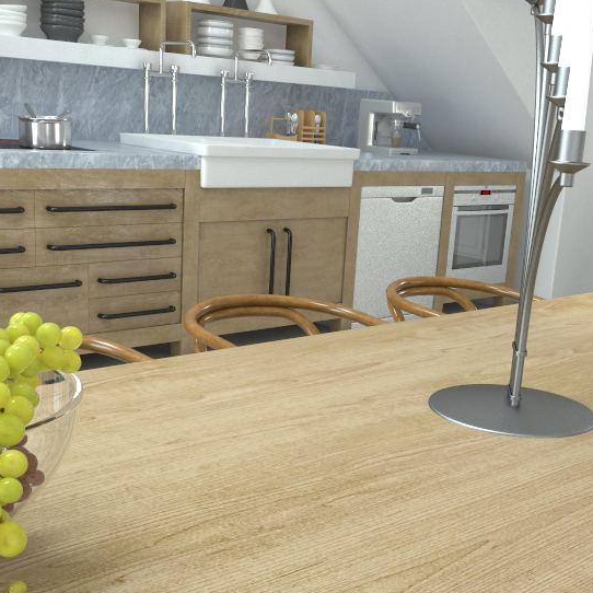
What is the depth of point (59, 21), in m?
4.651
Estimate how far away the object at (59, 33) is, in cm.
470.2
